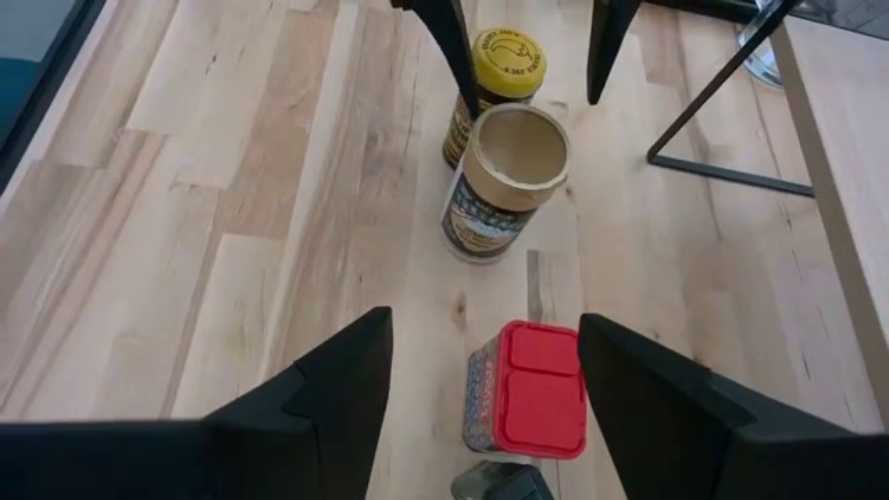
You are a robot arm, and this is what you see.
where's the red tin near x=528, y=389 from the tool tip, lateral vertical and depth
Measure in mm.
=> right: 30 millimeters, down: 88 millimeters, forward: 93 millimeters
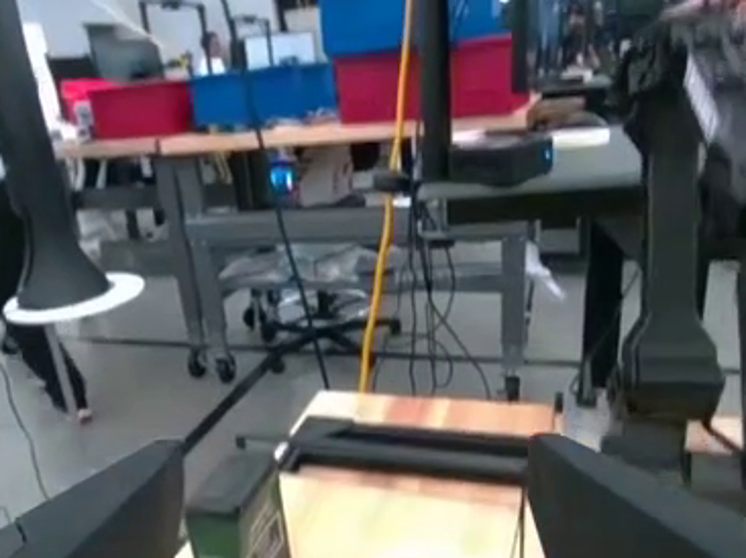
where's the dark tin near x=241, y=550 from the tool tip, lateral vertical and depth
Measure in mm.
=> left: 42 millimeters, down: 146 millimeters, forward: 174 millimeters
